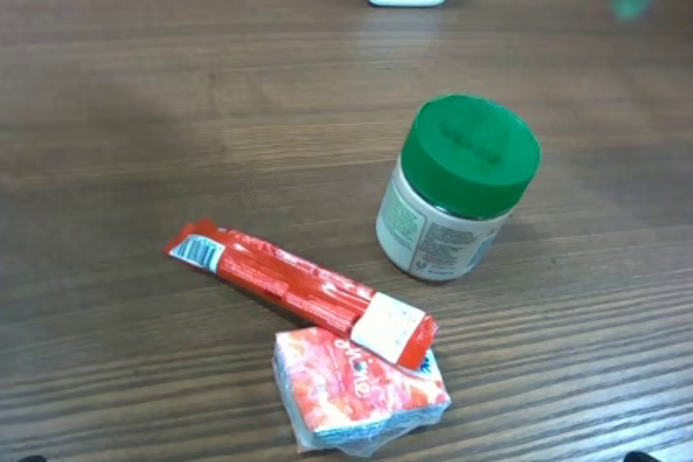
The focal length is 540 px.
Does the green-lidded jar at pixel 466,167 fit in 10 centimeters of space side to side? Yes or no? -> Yes
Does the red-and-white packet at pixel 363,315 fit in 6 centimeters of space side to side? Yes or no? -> Yes
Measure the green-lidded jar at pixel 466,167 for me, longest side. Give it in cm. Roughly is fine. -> 10 centimeters
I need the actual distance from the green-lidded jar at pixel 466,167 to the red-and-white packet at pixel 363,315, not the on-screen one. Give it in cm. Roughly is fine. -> 8 centimeters
